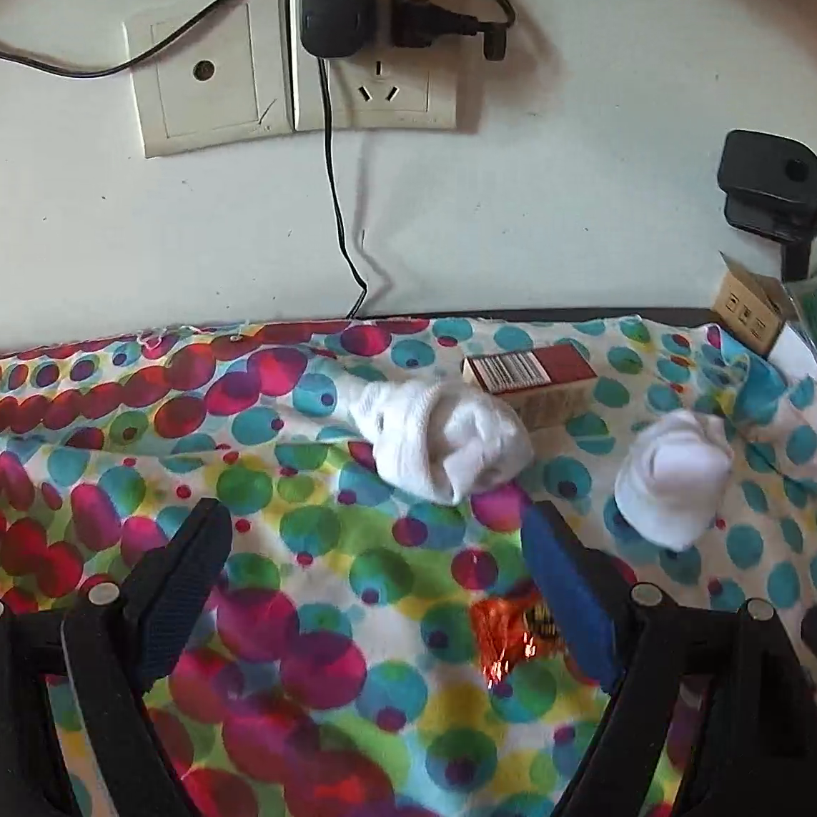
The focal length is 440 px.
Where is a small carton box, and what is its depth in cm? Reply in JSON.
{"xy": [547, 386], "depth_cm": 19.0}
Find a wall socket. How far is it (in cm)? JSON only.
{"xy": [408, 89], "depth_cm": 18.7}
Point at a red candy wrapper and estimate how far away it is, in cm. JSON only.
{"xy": [515, 631], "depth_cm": 12.5}
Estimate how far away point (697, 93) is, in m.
0.18
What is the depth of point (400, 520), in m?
0.17
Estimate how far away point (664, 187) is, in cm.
23.4
